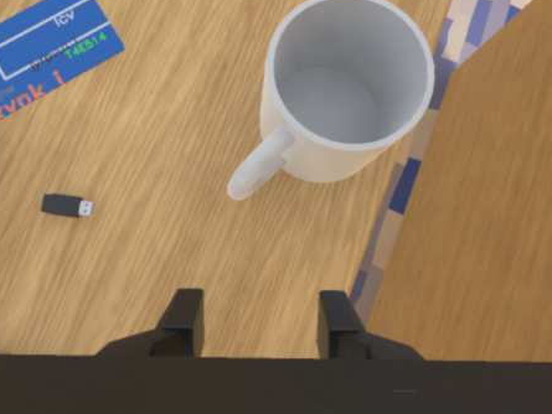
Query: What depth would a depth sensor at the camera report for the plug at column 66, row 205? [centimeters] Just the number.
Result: 26
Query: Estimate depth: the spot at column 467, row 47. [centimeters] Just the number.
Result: 121
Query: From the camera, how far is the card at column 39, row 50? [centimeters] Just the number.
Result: 27
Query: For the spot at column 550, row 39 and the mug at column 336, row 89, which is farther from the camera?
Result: spot at column 550, row 39
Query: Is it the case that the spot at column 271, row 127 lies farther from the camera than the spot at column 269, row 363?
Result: Yep.
